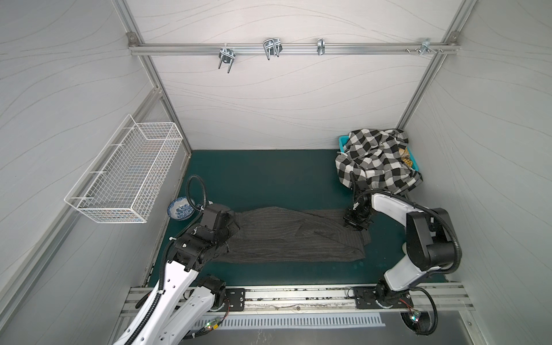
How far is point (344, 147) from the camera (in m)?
1.157
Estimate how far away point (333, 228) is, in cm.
90.7
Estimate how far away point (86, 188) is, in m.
0.583
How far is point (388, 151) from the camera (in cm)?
107.0
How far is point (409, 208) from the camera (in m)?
0.547
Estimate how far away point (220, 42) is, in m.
0.820
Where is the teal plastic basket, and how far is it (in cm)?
(343, 140), 116.8 cm
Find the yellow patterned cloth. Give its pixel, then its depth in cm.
(403, 152), 108.1 cm
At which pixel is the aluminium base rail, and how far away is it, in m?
(301, 300), 0.763 m
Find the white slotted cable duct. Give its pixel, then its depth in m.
(198, 323), 0.708 m
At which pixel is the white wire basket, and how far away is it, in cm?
(120, 186), 68.7 cm
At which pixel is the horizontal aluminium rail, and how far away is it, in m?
(134, 48), 0.792 m
